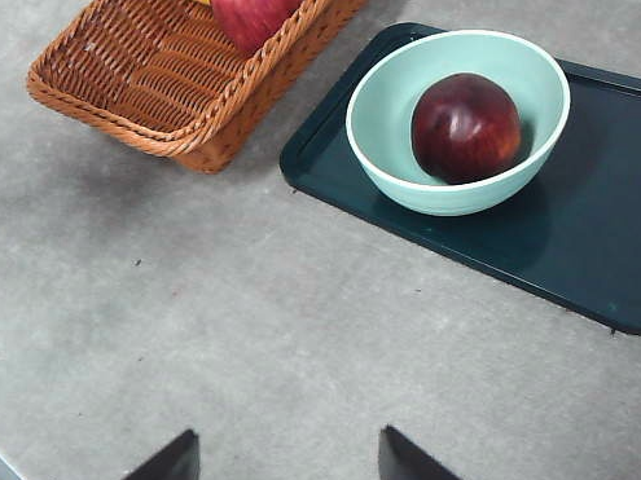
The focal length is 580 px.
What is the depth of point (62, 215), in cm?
45.8
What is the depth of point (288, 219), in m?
0.397
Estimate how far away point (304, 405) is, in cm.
33.1
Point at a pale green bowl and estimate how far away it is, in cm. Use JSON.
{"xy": [385, 141], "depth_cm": 36.7}
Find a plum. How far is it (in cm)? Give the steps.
Position in the image: (466, 128)
Edge pixels: (412, 129), (521, 129)
Span in pixels = 521 - 412 = 109 px
Real span: about 5.9 cm
Distance = focal length * real span / span in pixels = 580 * 5.9 / 109 = 31.4 cm
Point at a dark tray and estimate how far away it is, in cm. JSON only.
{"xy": [613, 246], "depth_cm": 32.3}
